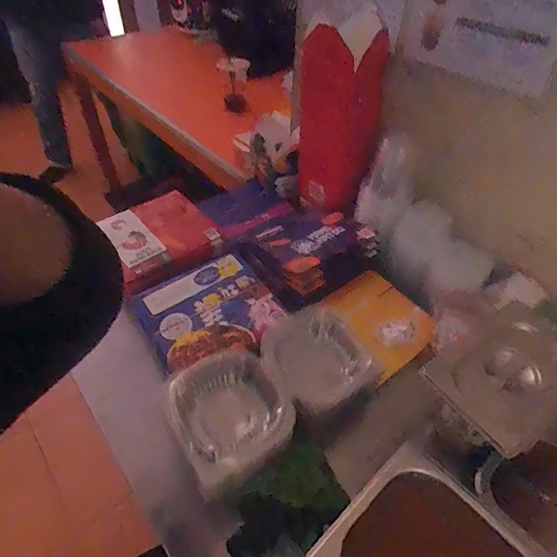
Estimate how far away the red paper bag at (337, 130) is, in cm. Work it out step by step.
Edges: (334, 26), (319, 208)
Real size ≈ 31.2 cm
Apparent size = √((334 - 319)² + (208 - 26)²) = 183 px
Focal length ≈ 400 px
Depth = focal length · real size / apparent size = 400 · 31.2 / 183 = 68.2 cm
